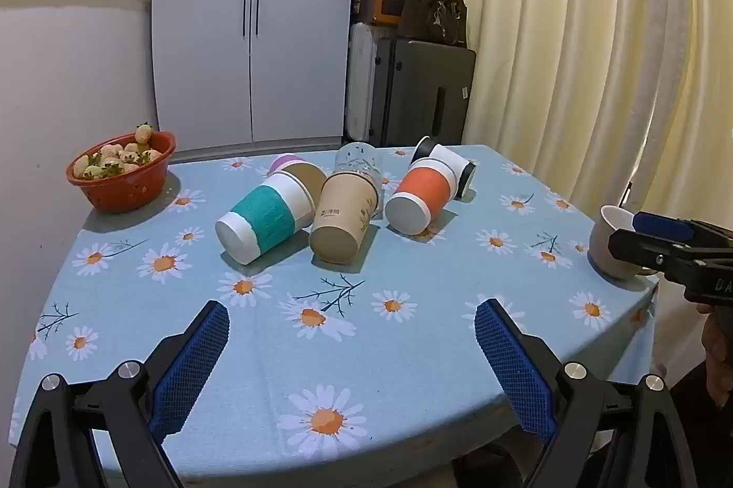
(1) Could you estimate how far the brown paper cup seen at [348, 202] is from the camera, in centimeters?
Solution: 33.2 cm
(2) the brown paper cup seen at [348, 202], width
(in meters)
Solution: 0.055 m
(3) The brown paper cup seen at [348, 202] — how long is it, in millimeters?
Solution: 104 mm
